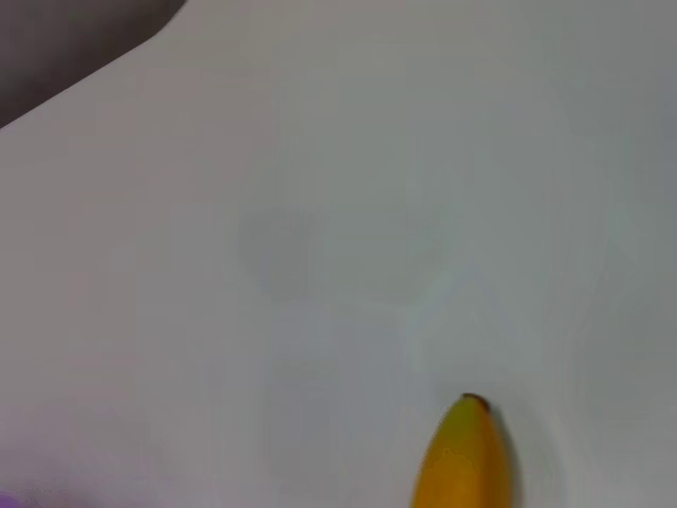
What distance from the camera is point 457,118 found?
14.38 inches

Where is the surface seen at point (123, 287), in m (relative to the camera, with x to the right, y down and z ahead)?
(-0.150, 0.021, 0.434)

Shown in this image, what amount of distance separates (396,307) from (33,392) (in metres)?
0.259

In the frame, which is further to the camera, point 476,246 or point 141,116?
point 141,116

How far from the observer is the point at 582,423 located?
26.8cm

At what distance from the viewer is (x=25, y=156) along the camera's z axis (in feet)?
1.829

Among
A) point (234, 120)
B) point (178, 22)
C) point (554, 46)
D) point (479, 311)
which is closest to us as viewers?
point (479, 311)

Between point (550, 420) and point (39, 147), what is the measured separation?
47.6 centimetres

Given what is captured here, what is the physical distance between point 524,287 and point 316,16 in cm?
26.8

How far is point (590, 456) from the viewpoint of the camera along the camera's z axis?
26.2 cm

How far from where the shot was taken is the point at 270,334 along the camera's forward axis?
35.8 centimetres

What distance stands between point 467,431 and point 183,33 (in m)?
0.408

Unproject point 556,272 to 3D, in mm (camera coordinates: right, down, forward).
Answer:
(98, 8, 300)

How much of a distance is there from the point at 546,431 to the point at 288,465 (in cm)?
12.6

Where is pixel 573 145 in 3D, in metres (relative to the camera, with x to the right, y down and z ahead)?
(0.115, -0.055, 0.325)

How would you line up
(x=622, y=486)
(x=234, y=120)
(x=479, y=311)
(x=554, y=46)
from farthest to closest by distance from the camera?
(x=234, y=120)
(x=554, y=46)
(x=479, y=311)
(x=622, y=486)

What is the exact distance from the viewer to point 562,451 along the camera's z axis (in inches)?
10.52

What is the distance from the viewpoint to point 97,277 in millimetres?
450

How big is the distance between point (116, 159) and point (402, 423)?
32.3 cm

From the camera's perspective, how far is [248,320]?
370mm

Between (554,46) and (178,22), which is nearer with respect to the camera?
(554,46)

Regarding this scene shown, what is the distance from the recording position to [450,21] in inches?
15.83
